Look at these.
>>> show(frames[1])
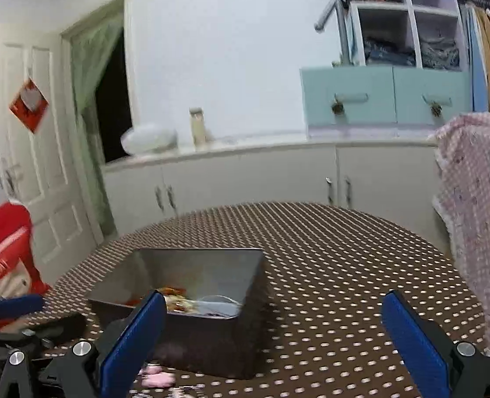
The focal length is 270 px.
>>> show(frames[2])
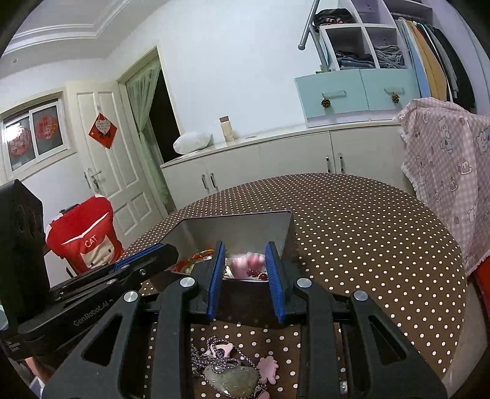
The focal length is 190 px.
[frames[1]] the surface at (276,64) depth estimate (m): 1.308
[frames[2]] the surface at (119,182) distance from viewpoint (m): 1.675
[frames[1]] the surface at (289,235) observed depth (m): 0.398
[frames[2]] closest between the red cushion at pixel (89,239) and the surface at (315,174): surface at (315,174)
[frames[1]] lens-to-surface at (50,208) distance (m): 1.650
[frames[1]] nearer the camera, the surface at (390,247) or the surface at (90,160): surface at (390,247)
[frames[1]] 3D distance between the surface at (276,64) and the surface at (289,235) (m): 1.194
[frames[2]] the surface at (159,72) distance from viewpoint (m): 1.569
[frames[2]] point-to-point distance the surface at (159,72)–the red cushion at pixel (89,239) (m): 1.819
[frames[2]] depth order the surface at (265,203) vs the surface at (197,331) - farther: surface at (265,203)
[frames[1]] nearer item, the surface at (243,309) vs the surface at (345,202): surface at (243,309)
